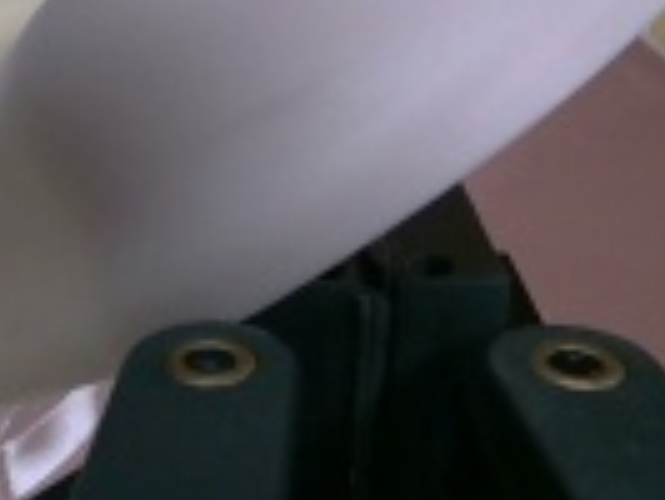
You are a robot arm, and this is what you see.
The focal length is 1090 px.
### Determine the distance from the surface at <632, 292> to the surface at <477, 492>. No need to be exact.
My estimate is 28 cm.

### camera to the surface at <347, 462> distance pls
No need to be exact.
9 cm, roughly.

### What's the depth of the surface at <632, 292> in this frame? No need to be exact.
About 35 cm from the camera.

